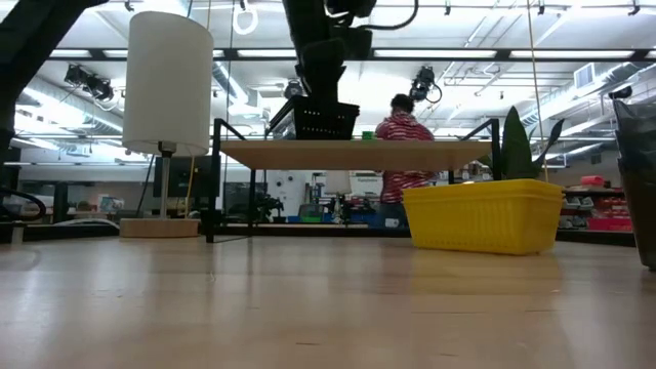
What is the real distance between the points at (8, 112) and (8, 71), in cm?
5.4
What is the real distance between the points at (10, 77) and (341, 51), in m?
0.392
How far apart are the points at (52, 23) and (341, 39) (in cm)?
35.2
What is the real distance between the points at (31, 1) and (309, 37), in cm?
33.2
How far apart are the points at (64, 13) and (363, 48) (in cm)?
38.3
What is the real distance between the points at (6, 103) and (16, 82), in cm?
2.8
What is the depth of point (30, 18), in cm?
39.2
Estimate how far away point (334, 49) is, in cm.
40.5
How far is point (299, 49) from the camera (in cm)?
47.5
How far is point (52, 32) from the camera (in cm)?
41.4
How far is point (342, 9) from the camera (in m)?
0.493
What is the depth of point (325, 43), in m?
0.403
